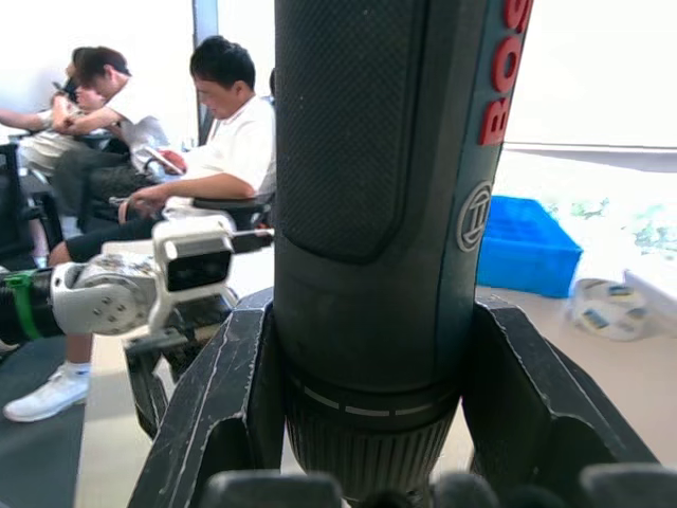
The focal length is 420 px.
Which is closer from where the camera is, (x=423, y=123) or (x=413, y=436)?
(x=423, y=123)

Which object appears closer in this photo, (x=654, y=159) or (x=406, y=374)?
(x=406, y=374)

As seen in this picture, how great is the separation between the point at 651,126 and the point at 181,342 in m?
0.992

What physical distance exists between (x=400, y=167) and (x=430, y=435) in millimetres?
52

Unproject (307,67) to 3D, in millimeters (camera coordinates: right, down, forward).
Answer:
(-4, -26, 58)

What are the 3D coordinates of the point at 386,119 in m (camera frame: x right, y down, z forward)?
(0.007, -0.017, 0.055)

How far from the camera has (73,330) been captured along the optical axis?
0.325 meters

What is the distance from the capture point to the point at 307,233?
6.4cm

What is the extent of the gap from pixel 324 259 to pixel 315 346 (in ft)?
0.054

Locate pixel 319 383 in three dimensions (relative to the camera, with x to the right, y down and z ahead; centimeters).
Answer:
(-0.3, 2.3, 7.4)

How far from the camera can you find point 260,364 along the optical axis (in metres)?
0.066

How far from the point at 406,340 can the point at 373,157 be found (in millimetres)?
29

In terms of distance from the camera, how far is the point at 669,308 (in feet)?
1.558

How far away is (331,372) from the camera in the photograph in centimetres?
7.2

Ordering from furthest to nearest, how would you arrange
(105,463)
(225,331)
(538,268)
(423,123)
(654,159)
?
(654,159) > (538,268) > (105,463) > (225,331) > (423,123)

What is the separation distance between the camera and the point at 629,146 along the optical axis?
0.875m

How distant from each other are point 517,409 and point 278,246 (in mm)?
46

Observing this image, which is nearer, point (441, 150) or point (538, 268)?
point (441, 150)

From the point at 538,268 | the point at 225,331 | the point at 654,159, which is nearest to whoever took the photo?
the point at 225,331

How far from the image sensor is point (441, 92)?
54mm

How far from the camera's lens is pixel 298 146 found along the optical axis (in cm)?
6.2

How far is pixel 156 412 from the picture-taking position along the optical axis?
0.207 meters
